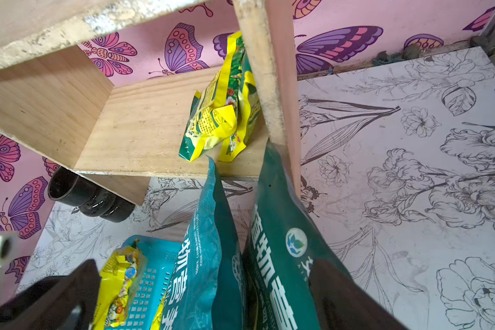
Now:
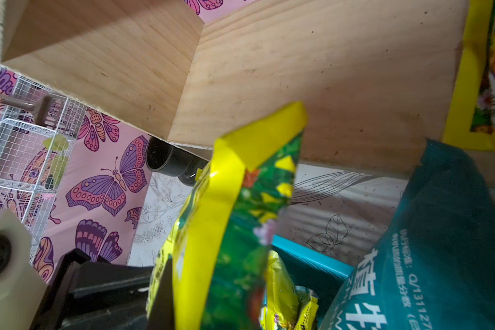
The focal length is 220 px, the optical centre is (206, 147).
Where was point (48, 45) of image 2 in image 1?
out of view
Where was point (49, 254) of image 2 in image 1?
out of view
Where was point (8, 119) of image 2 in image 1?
out of view
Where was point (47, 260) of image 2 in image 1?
out of view
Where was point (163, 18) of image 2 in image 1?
[80, 78]
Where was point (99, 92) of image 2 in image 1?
[16, 124]
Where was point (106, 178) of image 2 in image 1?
out of view
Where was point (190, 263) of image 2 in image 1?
moved
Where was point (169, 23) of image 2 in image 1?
[85, 82]
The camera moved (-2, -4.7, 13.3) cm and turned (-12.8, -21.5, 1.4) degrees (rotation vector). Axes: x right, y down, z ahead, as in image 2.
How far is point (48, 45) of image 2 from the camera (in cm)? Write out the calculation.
Same point in image 1: out of view, so can't triangulate
Estimated depth ≈ 22.8 cm
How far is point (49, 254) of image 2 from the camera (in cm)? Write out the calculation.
Same point in image 1: out of view, so can't triangulate
Estimated depth ≈ 60.0 cm
